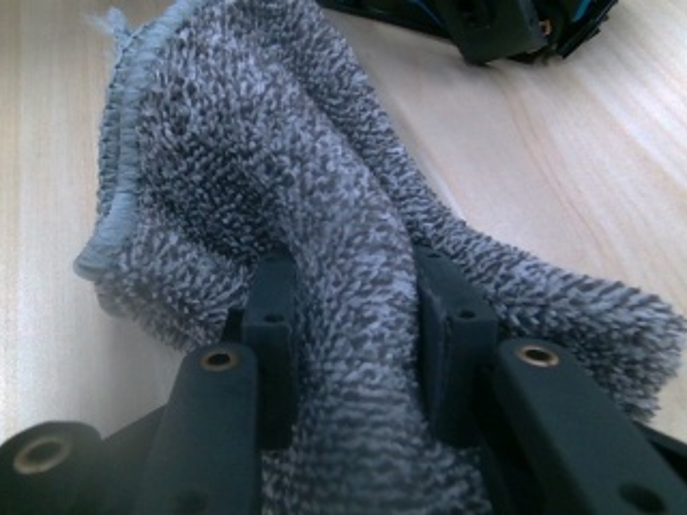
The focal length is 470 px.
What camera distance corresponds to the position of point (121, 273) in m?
0.088

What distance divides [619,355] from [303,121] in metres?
0.074

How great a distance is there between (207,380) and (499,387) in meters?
0.041

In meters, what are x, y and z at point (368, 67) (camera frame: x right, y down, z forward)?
(0.008, -0.067, 0.166)

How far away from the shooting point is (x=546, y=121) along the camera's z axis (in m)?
0.151

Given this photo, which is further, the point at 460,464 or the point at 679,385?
the point at 679,385

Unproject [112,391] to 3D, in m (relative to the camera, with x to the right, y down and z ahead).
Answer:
(-0.056, 0.033, 0.109)

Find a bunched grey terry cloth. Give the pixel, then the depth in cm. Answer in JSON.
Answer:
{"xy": [284, 162], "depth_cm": 9.4}

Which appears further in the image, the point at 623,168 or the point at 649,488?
the point at 623,168

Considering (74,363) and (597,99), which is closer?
(74,363)

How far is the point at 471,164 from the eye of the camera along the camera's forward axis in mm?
142

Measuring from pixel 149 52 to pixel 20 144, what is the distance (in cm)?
8.9

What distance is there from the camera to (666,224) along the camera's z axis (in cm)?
13.1

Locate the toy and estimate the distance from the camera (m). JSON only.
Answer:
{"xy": [499, 22], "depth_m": 0.147}

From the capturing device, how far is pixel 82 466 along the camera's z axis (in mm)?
53

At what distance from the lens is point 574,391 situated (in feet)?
0.205

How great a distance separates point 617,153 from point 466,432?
4.25 inches

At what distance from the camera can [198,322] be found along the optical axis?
3.54 inches

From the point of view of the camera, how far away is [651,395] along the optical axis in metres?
0.086
